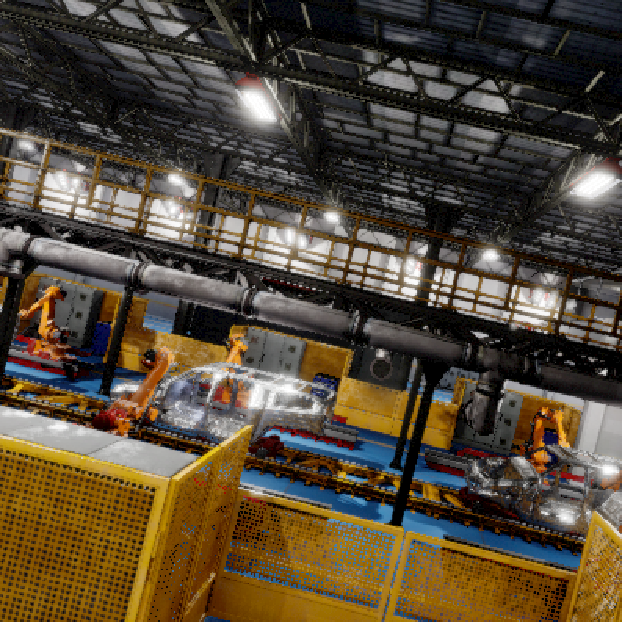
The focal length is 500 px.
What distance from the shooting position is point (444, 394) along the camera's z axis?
29718mm

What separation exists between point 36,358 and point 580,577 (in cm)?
1466

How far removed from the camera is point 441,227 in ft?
56.1

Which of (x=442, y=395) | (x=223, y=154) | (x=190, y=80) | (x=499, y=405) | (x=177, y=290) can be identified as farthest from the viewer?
(x=442, y=395)

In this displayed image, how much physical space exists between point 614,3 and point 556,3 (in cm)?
84

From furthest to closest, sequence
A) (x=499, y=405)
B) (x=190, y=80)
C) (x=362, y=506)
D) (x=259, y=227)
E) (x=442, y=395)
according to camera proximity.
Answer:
(x=442, y=395) > (x=190, y=80) > (x=259, y=227) > (x=362, y=506) > (x=499, y=405)

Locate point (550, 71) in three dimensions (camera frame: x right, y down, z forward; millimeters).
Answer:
(4664, -4649, 9247)

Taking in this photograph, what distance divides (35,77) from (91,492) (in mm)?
15325

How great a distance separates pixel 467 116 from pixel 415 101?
109 centimetres

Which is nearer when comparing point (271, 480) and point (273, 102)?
point (271, 480)

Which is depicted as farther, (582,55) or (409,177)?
(409,177)

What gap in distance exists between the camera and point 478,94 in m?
11.0

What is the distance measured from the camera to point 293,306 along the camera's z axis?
8831mm

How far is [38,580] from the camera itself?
4.09m

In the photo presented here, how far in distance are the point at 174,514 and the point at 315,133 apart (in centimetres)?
1435

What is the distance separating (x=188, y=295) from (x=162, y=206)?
28.1 meters

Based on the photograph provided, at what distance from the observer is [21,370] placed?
14951 millimetres

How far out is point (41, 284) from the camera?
65.7 ft

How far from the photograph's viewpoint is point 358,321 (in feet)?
28.3

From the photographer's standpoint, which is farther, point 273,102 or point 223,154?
point 223,154

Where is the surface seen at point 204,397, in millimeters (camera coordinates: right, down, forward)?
(-2954, 2495, 14994)

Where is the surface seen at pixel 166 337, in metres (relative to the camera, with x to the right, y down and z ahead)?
(-4.71, 0.91, 17.77)

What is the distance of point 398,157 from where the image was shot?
55.8 feet
